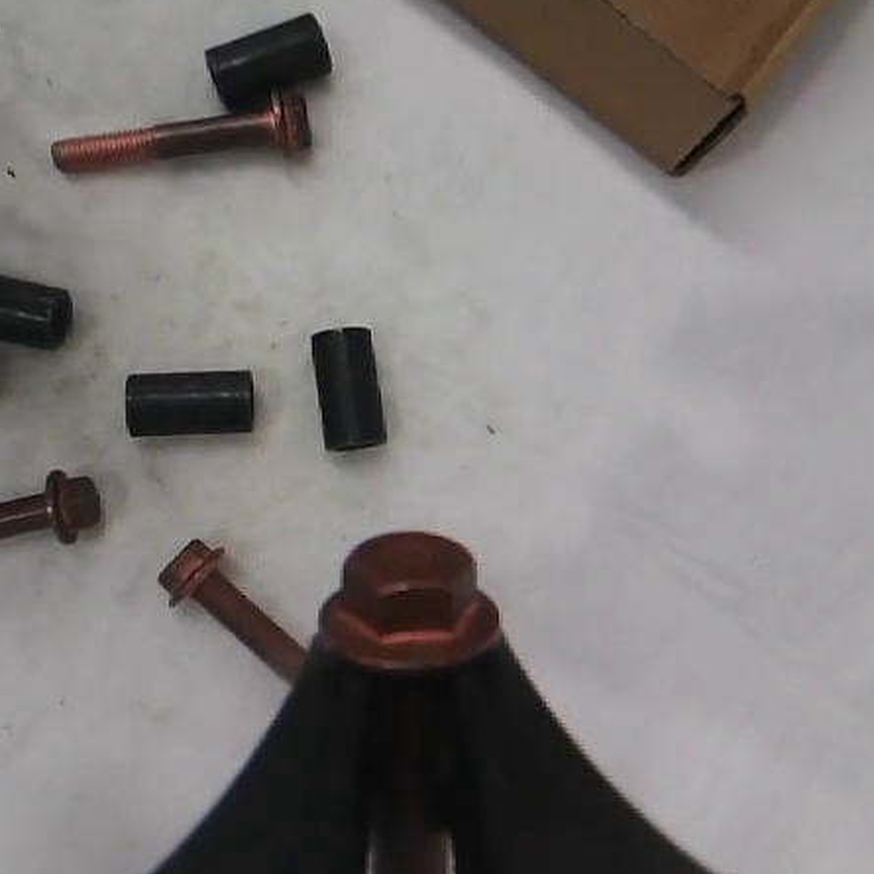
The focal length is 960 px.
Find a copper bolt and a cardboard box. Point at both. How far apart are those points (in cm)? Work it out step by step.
Copper bolt: pixel (281, 124), depth: about 26.9 cm
Cardboard box: pixel (664, 55), depth: about 24.5 cm
Gap in the image plane: about 10.1 cm
Depth gap = 26.9 - 24.5 = 2.4 cm
Distance = sqrt(gap in the image plane^2 + depth gap^2) = sqrt(10.1^2 + 2.4^2) = 10.4 cm
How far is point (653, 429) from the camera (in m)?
0.283
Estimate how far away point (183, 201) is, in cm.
27.2
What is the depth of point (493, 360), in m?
0.279
